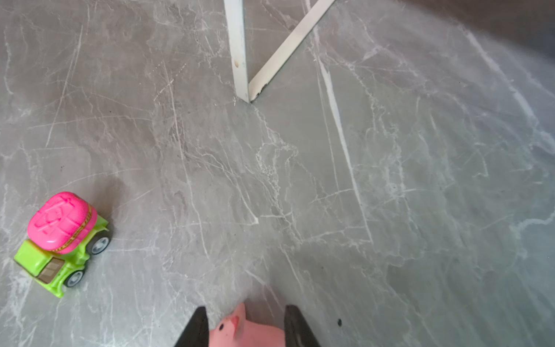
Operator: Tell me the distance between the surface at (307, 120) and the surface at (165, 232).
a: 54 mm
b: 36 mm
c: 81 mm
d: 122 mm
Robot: d
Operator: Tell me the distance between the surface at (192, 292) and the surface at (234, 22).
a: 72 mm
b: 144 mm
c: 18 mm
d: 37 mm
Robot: b
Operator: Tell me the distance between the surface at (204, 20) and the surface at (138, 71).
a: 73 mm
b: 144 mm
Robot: a
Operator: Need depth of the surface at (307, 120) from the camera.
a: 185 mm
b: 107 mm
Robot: a
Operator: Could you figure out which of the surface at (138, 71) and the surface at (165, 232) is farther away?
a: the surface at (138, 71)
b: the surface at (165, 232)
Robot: a
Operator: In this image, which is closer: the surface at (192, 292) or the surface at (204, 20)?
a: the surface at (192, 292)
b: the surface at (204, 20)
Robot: a
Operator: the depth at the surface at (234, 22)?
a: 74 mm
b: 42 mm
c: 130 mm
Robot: c
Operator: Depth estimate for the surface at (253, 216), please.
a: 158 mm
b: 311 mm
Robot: a
